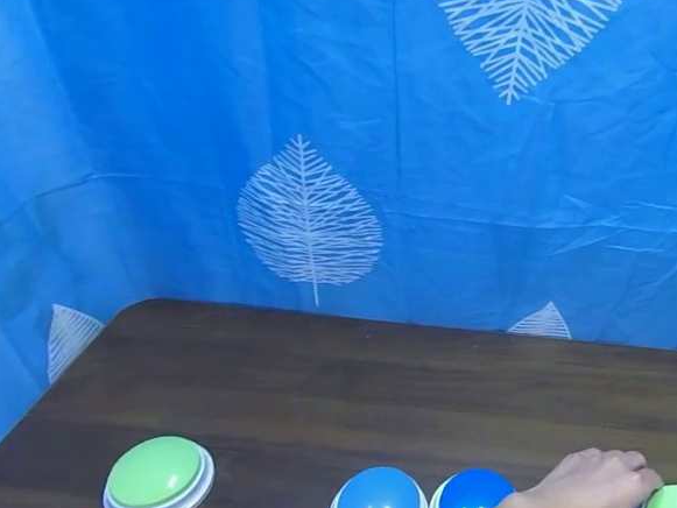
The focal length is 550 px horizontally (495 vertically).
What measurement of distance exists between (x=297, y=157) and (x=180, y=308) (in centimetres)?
31.6

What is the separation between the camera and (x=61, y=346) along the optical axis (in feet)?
2.244

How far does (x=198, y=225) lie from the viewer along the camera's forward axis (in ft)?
2.232

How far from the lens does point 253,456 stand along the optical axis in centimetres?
57.7

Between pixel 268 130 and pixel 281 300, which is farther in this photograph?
pixel 281 300

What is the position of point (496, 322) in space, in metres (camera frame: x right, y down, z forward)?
(0.206, 0.100, 0.696)

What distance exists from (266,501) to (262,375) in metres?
0.155

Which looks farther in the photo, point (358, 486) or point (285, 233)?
point (285, 233)

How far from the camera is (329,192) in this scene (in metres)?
0.601

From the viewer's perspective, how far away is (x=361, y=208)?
23.94 inches

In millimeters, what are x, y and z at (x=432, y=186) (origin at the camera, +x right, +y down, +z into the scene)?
(98, -79, 568)

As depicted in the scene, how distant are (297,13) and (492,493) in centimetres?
50.1

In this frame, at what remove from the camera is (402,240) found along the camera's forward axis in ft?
2.073

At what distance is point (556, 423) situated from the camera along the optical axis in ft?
1.821

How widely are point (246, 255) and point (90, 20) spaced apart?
0.990 feet

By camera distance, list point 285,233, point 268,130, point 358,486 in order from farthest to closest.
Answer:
point 285,233, point 268,130, point 358,486

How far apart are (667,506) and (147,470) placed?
1.500 feet

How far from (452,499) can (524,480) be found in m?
0.077

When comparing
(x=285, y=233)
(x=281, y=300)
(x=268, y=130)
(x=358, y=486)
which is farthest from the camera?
(x=281, y=300)

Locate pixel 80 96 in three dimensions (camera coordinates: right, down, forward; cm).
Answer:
(-23.7, -16.9, 59.3)

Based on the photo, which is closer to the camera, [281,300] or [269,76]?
[269,76]

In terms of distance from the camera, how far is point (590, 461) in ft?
1.452

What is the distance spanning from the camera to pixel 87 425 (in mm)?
625
